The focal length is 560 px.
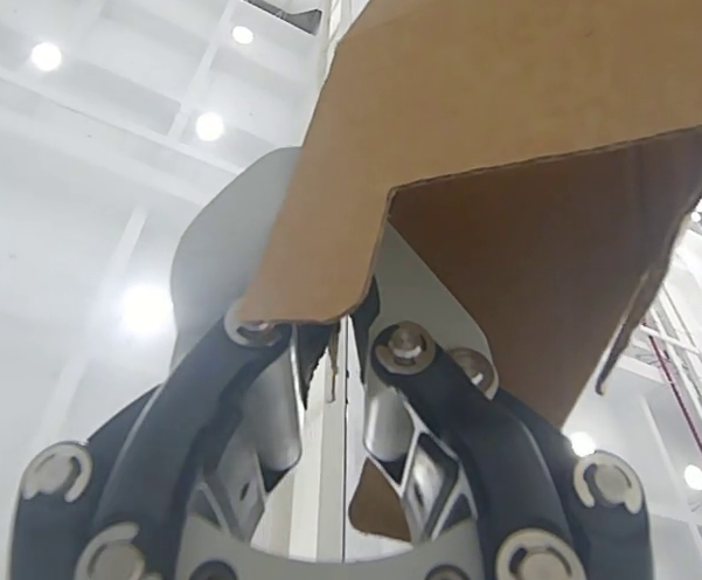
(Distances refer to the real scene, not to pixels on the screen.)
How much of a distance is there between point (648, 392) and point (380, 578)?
808.3 cm

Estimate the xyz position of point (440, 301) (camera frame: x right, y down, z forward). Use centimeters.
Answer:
(1.6, 0.2, 10.3)

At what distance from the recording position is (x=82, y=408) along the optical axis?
5.136m

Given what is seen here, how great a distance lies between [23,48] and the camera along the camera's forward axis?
597.6cm

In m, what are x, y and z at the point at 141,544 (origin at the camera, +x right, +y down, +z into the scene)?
(-0.024, 0.029, 0.067)

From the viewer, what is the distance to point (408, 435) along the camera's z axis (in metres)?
0.092

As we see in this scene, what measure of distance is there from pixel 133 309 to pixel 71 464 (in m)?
6.027

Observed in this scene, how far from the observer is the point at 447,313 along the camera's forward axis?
102 millimetres

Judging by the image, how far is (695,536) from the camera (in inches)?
250.56

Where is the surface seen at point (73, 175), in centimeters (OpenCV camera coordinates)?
(-302.0, -121.2, 580.7)

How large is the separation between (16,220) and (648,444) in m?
7.401

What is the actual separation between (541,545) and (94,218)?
6.383 metres

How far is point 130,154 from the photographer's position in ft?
20.751

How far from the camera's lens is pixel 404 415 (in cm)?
9.0

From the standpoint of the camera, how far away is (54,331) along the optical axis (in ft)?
17.043

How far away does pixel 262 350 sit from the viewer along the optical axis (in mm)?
90
